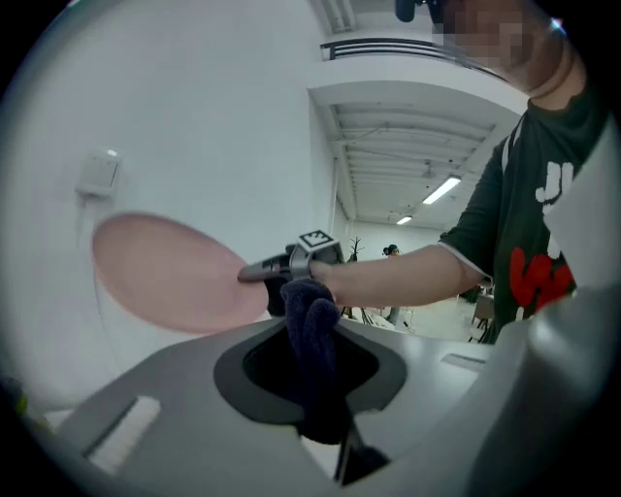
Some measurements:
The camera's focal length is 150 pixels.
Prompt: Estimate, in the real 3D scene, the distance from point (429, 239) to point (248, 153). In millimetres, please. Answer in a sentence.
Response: The direct distance between point (429, 239) and point (248, 153) works out to 5111 mm.

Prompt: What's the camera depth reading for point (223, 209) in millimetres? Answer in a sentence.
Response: Along the camera's viewing axis, point (223, 209) is 447 mm out.

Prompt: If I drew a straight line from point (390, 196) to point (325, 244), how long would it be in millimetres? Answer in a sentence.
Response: Point (390, 196) and point (325, 244) are 3494 mm apart.

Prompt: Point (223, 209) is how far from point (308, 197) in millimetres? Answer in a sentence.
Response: The actual distance between point (308, 197) and point (223, 209) is close to 776 mm.

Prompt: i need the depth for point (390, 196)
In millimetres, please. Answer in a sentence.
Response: Point (390, 196) lies at roughly 2964 mm from the camera.

